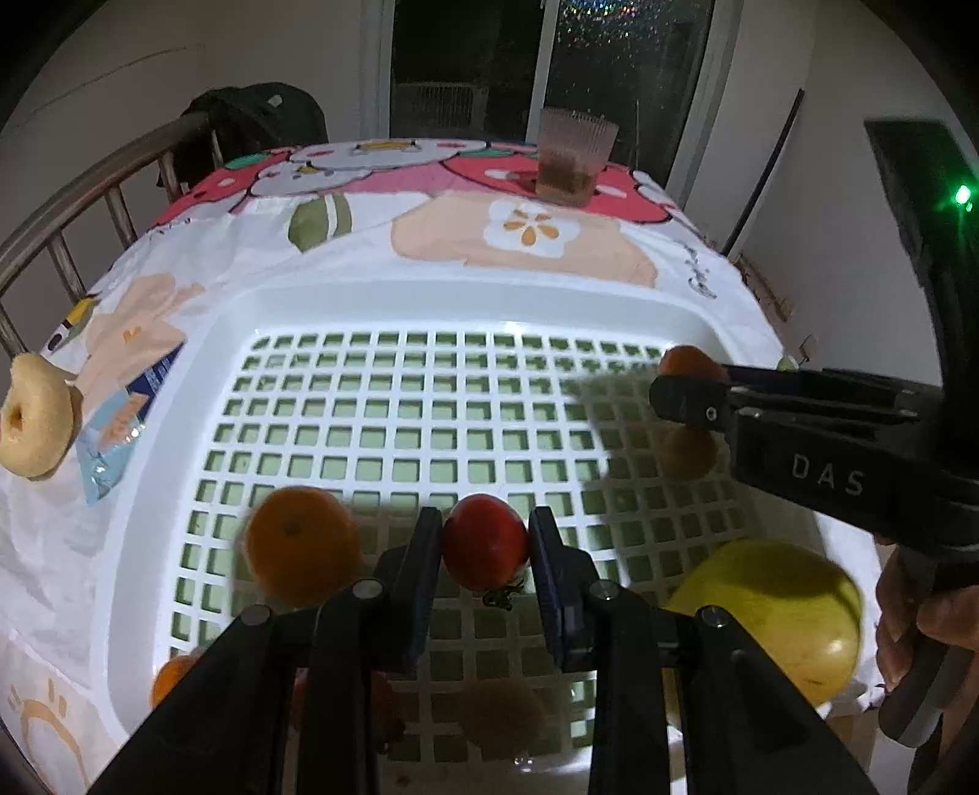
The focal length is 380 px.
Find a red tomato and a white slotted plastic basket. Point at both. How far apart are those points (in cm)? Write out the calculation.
Red tomato: pixel (486, 542), depth ≈ 10.6 cm
White slotted plastic basket: pixel (166, 429), depth ≈ 12.8 cm
Difference across the image ≈ 15.0 cm
Depth difference = 12.8 - 10.6 = 2.2 cm
Distance = sqrt(difference across the image^2 + depth difference^2) = sqrt(15.0^2 + 2.2^2) = 15.2 cm
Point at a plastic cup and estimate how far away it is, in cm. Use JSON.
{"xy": [576, 156], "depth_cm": 32.3}
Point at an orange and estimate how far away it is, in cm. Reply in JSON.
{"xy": [299, 545], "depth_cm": 9.9}
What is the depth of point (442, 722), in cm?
9.6
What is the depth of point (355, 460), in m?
0.153
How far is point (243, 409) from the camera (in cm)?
16.2
